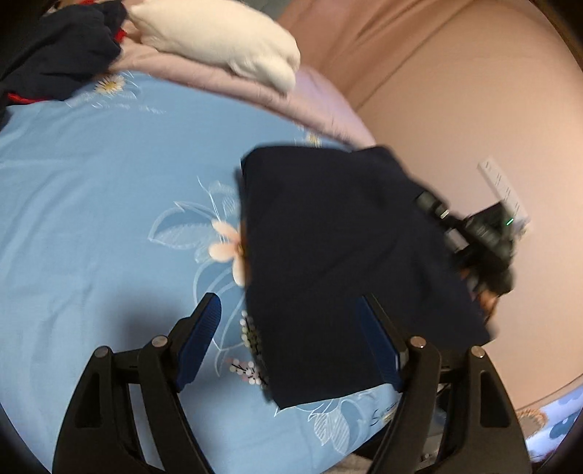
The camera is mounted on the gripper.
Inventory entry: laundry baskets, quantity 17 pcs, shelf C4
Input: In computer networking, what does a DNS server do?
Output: It translates domain names into IP addresses.
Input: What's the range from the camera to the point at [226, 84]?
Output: 454 mm.
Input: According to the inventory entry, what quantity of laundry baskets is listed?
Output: The entry lists 17 pcs of laundry baskets.
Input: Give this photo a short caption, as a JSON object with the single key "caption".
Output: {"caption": "Dark cloth lifted above a blue floral bed"}
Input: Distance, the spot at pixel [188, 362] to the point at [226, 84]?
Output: Straight line: 600 mm.
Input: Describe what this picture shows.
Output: A black gripper reaches over a bed with blue floral bedding, where a dark piece of cloth is being held up at the right, with a pale pillow at the far end.
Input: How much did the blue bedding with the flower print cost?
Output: The photo can't show what the bedding cost, so I can't tell.
